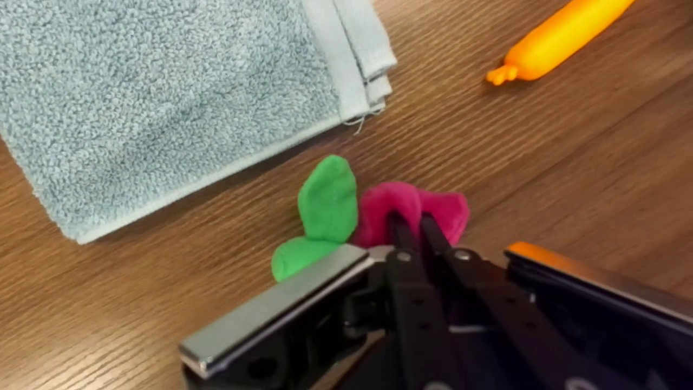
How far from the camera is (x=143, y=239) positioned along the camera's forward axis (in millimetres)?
199

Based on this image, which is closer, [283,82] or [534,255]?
[534,255]

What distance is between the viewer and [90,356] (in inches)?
8.09

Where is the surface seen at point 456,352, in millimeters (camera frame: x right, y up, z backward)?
(22, -32, -81)

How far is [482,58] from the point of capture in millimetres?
200

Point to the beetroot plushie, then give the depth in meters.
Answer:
[373, 213], 0.171 meters

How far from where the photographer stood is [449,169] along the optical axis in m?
0.21

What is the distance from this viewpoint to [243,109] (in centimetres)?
17.7

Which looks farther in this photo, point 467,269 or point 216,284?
point 216,284

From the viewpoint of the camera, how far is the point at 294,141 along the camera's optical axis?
181 mm

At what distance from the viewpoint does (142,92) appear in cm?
17.2

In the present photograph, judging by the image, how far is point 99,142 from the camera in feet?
0.56

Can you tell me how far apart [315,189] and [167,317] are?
10.9 centimetres

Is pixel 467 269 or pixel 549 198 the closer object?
pixel 467 269

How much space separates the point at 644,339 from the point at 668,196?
0.538 feet

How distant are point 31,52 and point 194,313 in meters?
0.14

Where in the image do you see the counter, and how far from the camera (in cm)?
[551,162], 21.1 cm

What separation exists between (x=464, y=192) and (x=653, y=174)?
0.346 ft

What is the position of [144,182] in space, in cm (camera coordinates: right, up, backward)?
(-9.0, 0.6, -17.6)
